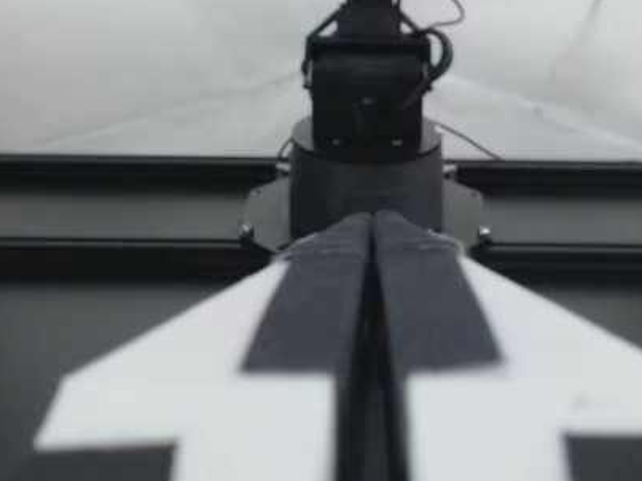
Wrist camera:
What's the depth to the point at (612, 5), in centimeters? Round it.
93 centimeters
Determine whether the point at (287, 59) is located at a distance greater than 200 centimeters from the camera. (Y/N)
N
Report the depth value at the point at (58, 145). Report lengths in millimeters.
996 millimeters
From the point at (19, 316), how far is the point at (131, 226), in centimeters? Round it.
16 centimeters
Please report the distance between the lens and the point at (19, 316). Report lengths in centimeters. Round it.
72 centimeters
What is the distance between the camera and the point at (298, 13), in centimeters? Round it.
94 centimeters
